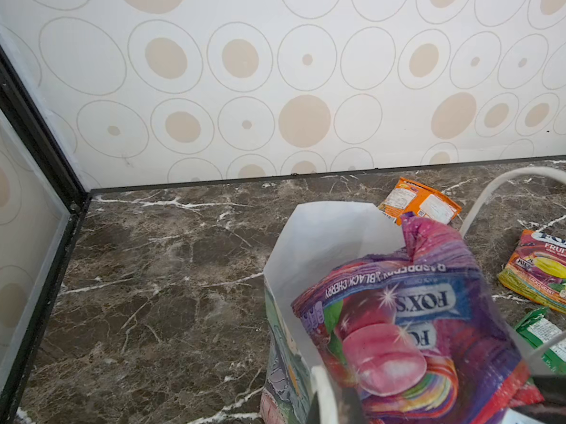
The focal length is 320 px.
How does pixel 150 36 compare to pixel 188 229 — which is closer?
pixel 150 36

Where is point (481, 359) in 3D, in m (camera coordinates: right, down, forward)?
(0.079, 0.055, 0.114)

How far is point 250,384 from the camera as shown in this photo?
1.337 ft

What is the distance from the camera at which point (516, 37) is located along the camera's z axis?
1.829ft

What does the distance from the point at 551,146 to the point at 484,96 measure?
11.80 inches

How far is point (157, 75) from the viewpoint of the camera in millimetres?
558

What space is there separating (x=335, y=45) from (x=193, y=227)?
382mm

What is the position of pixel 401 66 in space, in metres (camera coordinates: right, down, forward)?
(0.225, -0.255, 0.582)

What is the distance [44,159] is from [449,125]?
0.774 m

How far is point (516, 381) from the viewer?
10.7 cm

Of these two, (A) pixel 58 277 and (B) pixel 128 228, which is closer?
(A) pixel 58 277

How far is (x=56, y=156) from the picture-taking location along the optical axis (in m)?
0.611

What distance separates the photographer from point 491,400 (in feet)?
0.361

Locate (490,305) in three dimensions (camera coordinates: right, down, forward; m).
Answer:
(0.088, 0.037, 0.121)

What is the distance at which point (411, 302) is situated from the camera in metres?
0.132

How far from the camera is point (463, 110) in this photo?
0.654 meters

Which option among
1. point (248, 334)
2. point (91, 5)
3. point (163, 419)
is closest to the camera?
point (163, 419)

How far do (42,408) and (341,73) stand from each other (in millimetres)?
611

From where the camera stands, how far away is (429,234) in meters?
0.140

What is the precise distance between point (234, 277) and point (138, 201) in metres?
0.243

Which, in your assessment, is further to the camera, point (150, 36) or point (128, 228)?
point (128, 228)

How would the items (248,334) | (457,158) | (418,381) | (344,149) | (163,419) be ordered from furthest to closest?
(457,158) > (344,149) > (248,334) > (163,419) > (418,381)

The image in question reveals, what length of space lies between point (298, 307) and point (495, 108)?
0.722 m
